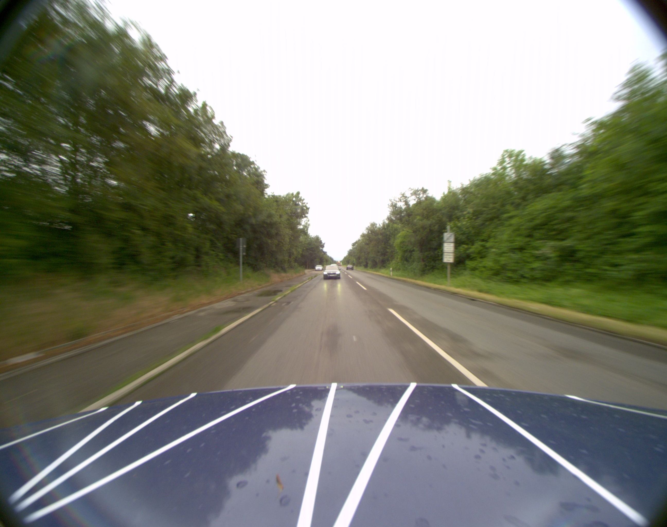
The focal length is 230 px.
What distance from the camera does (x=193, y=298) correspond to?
879 cm

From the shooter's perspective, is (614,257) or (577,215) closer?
(614,257)

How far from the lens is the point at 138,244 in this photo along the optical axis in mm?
7886

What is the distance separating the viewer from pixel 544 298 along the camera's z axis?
9369 millimetres

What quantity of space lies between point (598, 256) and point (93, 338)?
1683cm

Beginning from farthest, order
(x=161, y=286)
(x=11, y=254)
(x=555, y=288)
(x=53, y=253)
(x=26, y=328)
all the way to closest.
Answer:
(x=555, y=288) > (x=161, y=286) > (x=53, y=253) > (x=11, y=254) > (x=26, y=328)

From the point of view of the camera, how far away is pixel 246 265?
1901 centimetres

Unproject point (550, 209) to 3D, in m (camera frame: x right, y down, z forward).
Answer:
(10.71, -2.80, 11.66)

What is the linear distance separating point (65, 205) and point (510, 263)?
17974 mm

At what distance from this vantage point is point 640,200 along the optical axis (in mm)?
9697

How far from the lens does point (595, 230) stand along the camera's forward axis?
10162 mm

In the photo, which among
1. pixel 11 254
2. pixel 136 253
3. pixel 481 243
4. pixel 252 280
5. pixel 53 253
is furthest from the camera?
pixel 481 243

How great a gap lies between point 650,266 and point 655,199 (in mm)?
2210

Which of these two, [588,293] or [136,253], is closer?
[136,253]

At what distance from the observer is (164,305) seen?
712cm

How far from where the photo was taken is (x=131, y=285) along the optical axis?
762cm

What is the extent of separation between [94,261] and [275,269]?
18.7 metres

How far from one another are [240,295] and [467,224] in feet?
54.3

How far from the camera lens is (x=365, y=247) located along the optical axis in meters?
56.9

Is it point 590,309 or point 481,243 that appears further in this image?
point 481,243

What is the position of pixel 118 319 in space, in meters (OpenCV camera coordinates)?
(-5.13, 1.26, 5.55)

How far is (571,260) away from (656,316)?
517cm

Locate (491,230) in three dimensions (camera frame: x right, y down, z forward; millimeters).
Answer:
(10892, -2463, 16329)
